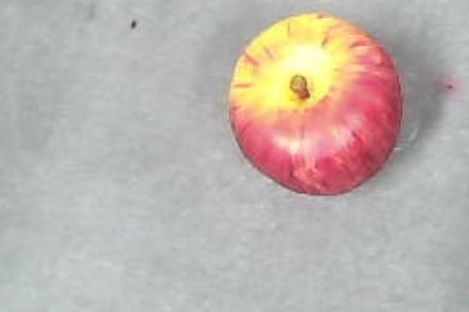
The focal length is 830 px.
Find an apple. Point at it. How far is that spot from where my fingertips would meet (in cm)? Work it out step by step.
Where the fingertips would meet: pixel (215, 248), depth ≈ 13.4 cm
Apple: pixel (314, 85), depth ≈ 32.8 cm
Ahead = object depth − fingertip depth = 32.8 − 13.4 = 19.4 cm
Right of the fingertips ≈ 3.9 cm
Down from the fingertips ≈ -2.7 cm
Straight-line distance = √(ahead² + right² + down²) = √(19.4² + 3.9² + (-2.7)²) = 20.0 cm
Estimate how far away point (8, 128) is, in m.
0.413
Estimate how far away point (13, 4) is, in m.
0.443
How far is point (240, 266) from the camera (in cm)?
36.3
